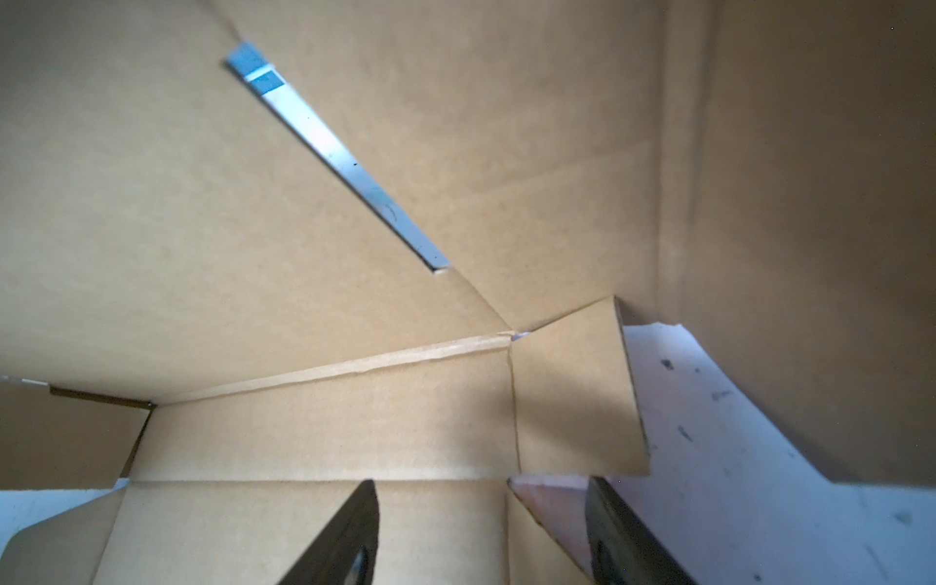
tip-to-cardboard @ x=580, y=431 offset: 1.3 inches to the right, 0.3 inches up, 0.5 inches forward
